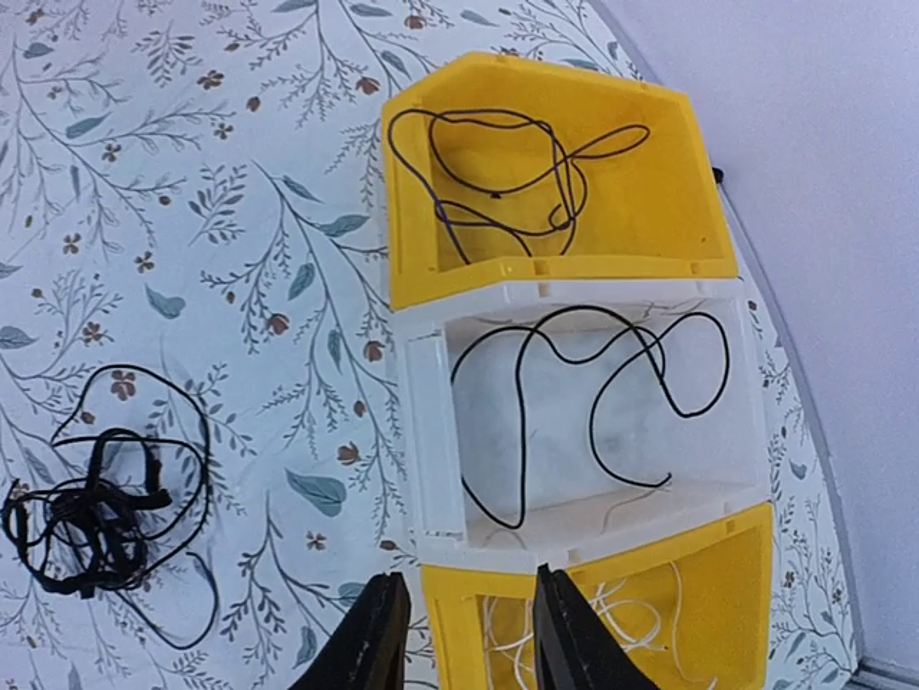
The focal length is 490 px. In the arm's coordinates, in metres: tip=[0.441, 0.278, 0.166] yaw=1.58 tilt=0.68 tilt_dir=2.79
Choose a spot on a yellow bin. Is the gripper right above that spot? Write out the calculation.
Yellow bin: pixel (652, 222)
Where the gripper would land: (385, 499)
Gap right in the picture ≈ 0.162 m
Gap up in the picture ≈ 0.160 m
Picture right, in the arm's axes = (cos(yaw), sin(yaw)) = (cos(1.58), sin(1.58)) = (-0.009, 1.000)
Picture up, in the arm's axes = (-sin(yaw), cos(yaw)) = (-1.000, -0.009)
Move = gap right * picture right + gap up * picture up = 0.162 * (-0.009, 1.000) + 0.160 * (-1.000, -0.009) = (-0.161, 0.161) m
Goal = tip + move = (0.441, 0.278) + (-0.161, 0.161) = (0.280, 0.439) m
Length of the move = sqrt((-0.161)^2 + 0.161^2) = 0.228 m
Lined up (within 0.02 m)? 0.228 >= 0.02, so no
